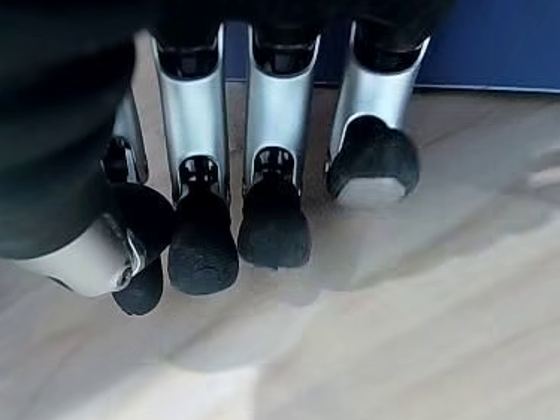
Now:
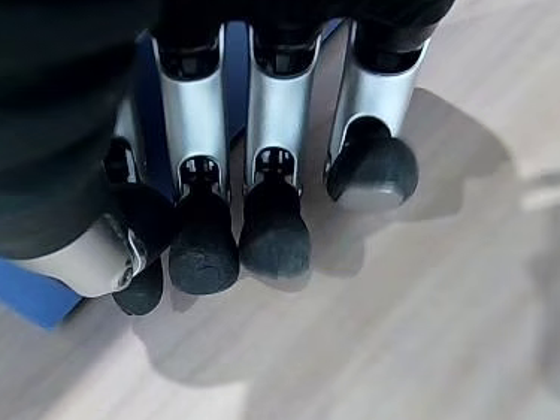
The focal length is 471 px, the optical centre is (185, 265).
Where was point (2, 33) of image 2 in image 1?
on the gripper
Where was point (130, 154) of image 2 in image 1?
on the gripper
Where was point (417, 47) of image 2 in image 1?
on the gripper
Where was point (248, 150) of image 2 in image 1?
on the gripper
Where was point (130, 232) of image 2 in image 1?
on the gripper
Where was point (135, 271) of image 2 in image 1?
on the gripper
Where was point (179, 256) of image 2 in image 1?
on the gripper
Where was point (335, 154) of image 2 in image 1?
on the gripper
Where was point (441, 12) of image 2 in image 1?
on the gripper
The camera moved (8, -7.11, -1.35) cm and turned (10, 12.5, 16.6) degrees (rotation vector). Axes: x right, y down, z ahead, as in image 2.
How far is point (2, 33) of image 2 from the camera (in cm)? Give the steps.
Match in image 1: it moves with the camera, so can't triangulate
Estimated depth ~ 4.4 cm
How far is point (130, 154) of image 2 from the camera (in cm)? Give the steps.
Match in image 1: it moves with the camera, so can't triangulate
Estimated depth ~ 11.5 cm
